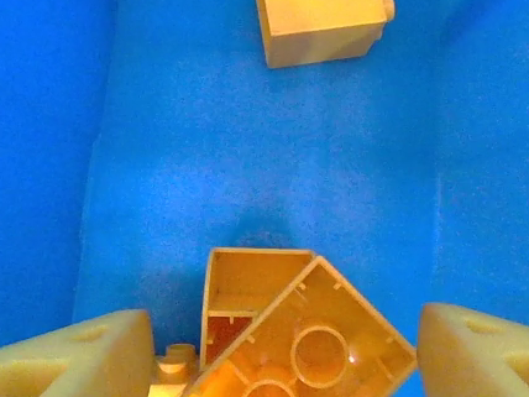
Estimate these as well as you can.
Pointing the TCP at the upturned orange brick at pixel (304, 364) means moving it in the image down.
